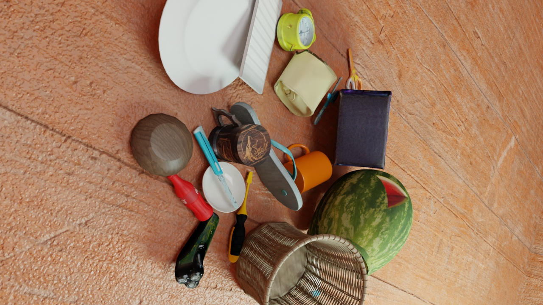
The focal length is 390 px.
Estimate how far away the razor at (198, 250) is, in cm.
75.9
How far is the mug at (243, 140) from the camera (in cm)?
76.0
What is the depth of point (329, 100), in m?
0.949
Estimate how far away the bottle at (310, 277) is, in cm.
97.6
